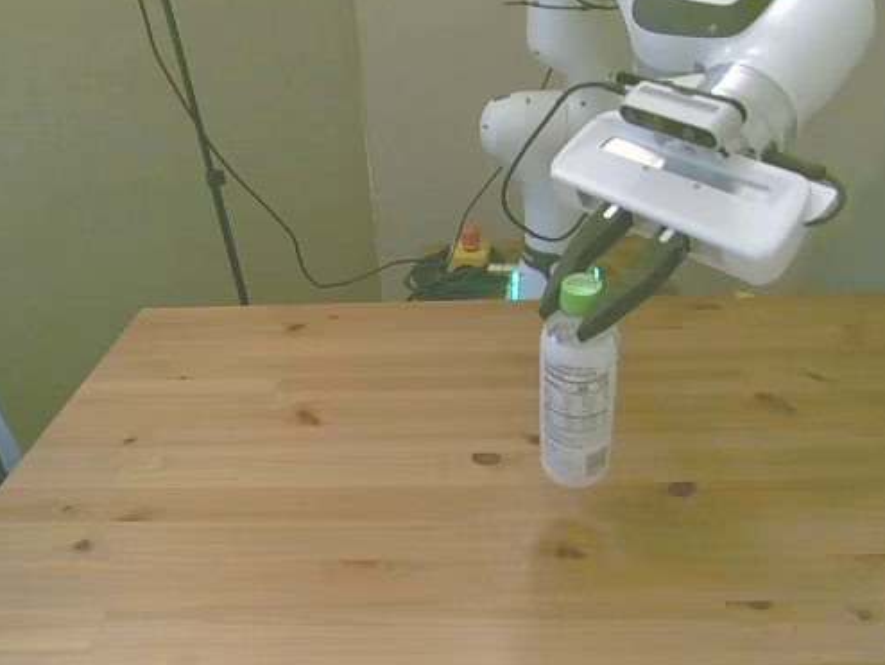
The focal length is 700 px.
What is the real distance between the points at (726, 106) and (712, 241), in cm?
10.2
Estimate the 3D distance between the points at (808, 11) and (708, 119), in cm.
11.0
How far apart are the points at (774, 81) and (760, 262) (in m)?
0.143
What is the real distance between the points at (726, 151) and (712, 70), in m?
0.068
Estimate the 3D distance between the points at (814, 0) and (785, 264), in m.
0.206
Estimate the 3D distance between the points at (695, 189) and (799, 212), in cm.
7.2
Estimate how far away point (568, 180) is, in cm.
55.3
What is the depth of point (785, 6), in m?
0.515
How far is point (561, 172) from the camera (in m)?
0.559
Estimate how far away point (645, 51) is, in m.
0.567
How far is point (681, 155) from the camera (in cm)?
51.7
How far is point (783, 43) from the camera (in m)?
0.503
